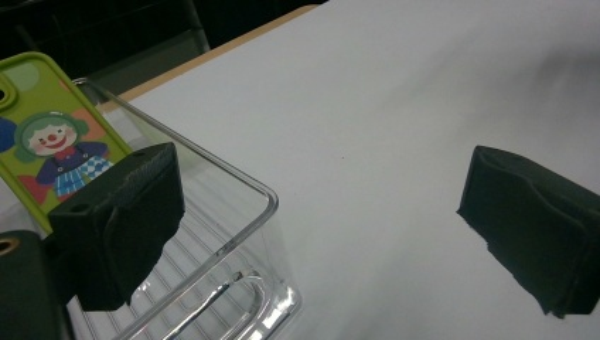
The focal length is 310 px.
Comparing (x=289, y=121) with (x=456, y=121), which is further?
(x=289, y=121)

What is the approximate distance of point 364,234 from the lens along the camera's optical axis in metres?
0.19

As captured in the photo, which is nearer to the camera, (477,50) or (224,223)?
(224,223)

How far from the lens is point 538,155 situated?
21.3 cm

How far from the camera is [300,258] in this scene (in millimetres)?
181

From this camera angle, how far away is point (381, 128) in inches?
10.46

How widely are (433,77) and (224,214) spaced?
0.824 ft

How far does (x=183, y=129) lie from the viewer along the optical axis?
0.32 m

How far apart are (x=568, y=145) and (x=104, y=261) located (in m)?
0.28

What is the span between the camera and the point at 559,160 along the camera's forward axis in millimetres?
206

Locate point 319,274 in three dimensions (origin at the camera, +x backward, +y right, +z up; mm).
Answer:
(-171, 11, -58)

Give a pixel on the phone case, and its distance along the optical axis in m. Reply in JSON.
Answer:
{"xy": [48, 133], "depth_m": 0.228}

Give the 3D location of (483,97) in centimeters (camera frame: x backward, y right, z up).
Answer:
(-27.7, 16.6, 6.7)

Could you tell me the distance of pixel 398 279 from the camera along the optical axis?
6.37 inches

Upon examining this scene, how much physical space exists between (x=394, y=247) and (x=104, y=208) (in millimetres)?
153

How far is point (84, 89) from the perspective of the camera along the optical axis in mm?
255

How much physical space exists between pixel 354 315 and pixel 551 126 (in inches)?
8.33

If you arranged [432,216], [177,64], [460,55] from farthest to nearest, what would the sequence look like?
[177,64], [460,55], [432,216]
